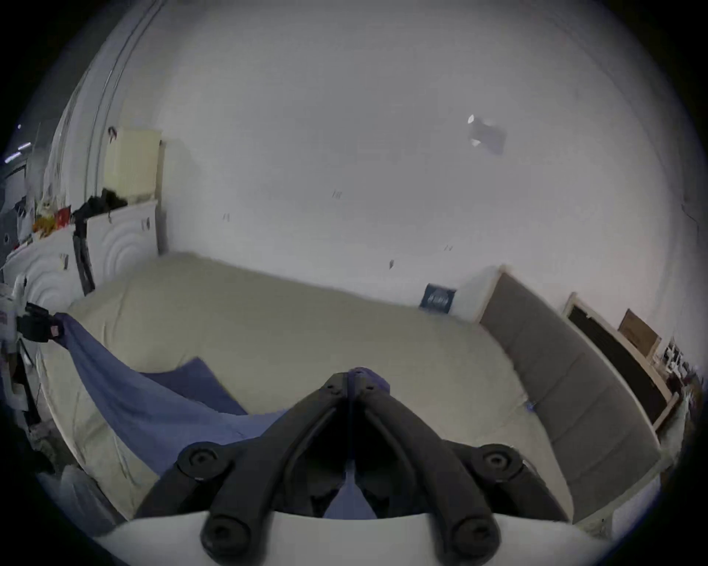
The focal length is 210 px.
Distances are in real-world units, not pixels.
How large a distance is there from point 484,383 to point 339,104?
138.2 centimetres

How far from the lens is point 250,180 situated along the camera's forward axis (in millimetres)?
967

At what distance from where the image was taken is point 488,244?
3.168ft

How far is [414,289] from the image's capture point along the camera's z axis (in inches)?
43.26

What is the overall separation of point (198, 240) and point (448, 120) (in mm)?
1629

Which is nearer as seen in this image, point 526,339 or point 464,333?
point 526,339

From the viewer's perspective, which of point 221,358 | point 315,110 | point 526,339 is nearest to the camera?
point 221,358

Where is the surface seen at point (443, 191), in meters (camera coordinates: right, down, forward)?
(0.436, -0.449, 0.905)

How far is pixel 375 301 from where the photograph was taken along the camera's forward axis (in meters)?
1.139

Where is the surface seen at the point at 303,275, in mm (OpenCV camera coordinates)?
(-279, -45, 1133)

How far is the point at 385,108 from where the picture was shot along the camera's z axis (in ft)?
2.559

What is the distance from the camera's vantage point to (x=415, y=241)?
3.313 feet

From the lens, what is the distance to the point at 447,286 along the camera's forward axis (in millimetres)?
1075

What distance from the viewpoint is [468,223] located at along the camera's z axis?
0.942 meters

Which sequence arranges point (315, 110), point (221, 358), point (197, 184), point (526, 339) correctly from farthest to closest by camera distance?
1. point (197, 184)
2. point (315, 110)
3. point (526, 339)
4. point (221, 358)

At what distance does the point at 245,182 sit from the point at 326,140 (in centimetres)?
50.2

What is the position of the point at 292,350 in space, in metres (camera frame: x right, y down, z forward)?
(-0.206, 0.227, 0.662)

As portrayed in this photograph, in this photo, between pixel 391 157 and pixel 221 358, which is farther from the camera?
pixel 391 157

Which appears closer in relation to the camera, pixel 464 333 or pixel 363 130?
pixel 363 130

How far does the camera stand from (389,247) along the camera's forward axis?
1.035 m

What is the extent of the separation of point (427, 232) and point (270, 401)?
96.4cm

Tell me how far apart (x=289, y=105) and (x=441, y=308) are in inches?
55.36

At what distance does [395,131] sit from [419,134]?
116 millimetres
